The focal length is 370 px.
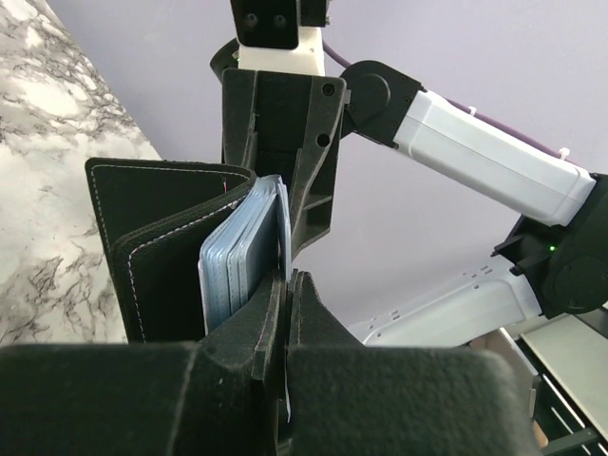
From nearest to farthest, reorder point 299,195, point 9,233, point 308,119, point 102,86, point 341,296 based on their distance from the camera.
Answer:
point 299,195 < point 308,119 < point 9,233 < point 102,86 < point 341,296

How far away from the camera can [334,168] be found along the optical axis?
0.25 m

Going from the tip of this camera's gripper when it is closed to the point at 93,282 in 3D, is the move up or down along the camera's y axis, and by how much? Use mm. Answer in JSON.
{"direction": "down", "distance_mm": 25}

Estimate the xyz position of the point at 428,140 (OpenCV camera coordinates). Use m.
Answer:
(0.104, -0.079, 0.319)

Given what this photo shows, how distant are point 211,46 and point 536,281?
0.51 metres

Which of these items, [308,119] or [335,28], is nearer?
[308,119]

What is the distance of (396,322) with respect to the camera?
393mm

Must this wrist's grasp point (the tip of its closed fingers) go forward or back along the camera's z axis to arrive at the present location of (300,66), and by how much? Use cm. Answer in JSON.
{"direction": "forward", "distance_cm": 9.1}

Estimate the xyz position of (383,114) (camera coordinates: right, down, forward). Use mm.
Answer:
(64, -99, 312)

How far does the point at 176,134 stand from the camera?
23.01 inches

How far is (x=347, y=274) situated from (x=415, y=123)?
0.44 m

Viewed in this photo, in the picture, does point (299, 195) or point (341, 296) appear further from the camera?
point (341, 296)

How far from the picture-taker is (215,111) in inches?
22.58

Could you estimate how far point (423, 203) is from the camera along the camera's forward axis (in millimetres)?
658

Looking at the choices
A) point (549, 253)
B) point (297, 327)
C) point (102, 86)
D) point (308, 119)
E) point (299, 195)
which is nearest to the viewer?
point (297, 327)

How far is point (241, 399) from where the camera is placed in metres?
0.05

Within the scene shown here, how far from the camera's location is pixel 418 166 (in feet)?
2.06

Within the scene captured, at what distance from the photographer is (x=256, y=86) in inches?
9.17

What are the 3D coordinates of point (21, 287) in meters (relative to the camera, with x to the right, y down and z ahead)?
(-0.201, 0.038, 0.258)

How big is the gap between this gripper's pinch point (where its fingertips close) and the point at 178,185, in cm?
6.9

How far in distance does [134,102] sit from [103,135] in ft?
0.44

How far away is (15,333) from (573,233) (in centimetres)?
43.8

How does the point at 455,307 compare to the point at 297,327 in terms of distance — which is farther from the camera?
the point at 455,307

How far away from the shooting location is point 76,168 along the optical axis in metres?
0.37

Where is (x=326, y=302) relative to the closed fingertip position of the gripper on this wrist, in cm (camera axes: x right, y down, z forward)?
(4.5, 12.0, 59.3)

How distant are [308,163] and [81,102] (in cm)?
36.1

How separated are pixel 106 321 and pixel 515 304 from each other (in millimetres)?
373
